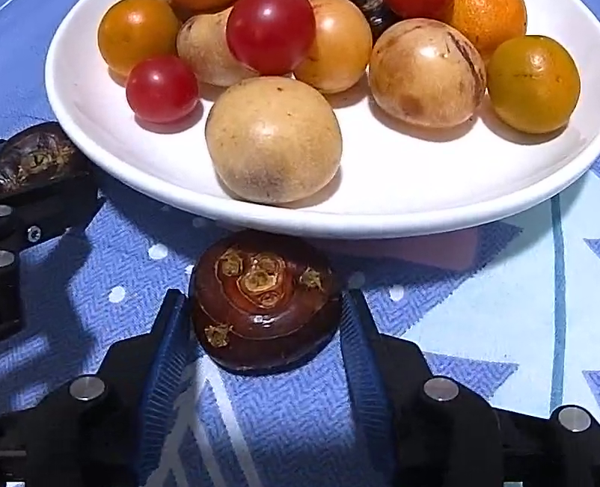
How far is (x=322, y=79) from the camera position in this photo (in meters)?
0.162

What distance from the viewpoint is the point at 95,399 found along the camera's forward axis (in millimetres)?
73

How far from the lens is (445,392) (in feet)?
0.263

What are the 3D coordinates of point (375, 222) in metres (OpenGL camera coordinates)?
(0.018, 0.005, -0.109)

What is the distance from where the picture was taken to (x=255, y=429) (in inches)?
4.69

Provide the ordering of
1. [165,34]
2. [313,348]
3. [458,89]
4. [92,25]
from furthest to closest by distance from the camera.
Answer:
[92,25], [165,34], [458,89], [313,348]

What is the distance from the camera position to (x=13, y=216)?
0.355 feet

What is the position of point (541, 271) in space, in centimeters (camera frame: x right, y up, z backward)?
(8.2, -1.2, -14.1)

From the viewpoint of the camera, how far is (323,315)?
0.394ft

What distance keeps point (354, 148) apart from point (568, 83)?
0.084m

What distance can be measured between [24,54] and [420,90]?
0.239 metres

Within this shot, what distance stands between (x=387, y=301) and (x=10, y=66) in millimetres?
254

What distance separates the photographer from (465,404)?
0.077 m

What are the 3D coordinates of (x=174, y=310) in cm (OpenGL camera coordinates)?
(-3.1, -1.7, -11.2)

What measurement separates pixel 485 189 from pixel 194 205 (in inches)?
3.74

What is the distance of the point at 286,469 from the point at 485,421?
61mm

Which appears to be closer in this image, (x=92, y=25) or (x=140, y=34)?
(x=140, y=34)

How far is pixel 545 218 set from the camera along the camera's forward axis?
152 millimetres

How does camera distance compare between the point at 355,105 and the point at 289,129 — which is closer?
the point at 289,129

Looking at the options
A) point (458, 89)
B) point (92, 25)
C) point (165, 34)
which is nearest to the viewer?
point (458, 89)

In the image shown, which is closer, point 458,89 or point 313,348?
point 313,348

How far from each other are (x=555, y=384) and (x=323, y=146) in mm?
101

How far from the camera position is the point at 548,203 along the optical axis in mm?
157
